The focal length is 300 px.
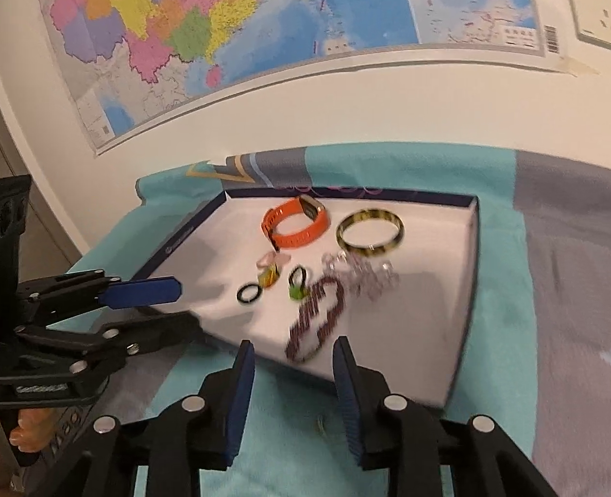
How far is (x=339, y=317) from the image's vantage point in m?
0.208

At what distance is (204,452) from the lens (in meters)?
0.057

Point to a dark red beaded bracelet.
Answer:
(315, 323)

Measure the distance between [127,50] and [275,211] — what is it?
1.424ft

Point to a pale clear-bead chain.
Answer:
[359, 279]

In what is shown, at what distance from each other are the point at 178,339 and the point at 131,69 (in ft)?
1.729

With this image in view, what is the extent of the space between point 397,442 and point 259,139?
1.364 feet

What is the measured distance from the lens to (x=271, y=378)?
183 mm

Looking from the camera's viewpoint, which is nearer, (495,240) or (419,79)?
(495,240)

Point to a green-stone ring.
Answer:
(298, 286)

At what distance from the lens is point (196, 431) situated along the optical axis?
0.209ft

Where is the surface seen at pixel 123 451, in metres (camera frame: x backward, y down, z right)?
(-0.053, 0.052, -0.047)

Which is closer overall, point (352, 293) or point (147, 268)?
point (352, 293)

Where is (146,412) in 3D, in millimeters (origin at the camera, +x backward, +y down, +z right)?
(-179, 124, -122)

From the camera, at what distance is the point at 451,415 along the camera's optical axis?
0.430 ft

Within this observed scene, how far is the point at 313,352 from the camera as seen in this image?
0.189m

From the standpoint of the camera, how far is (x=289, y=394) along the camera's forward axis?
17.1 cm

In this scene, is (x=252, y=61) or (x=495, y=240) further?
(x=252, y=61)

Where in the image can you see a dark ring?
(250,294)

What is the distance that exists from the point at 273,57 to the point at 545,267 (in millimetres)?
365

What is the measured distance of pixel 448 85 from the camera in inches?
10.01
